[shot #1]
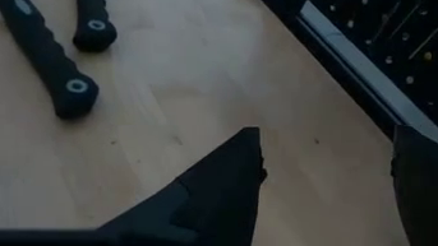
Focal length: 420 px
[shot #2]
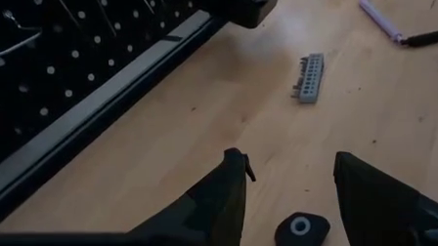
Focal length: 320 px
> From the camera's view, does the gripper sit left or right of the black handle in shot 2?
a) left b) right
a) left
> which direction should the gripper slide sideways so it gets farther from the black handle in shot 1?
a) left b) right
b) right
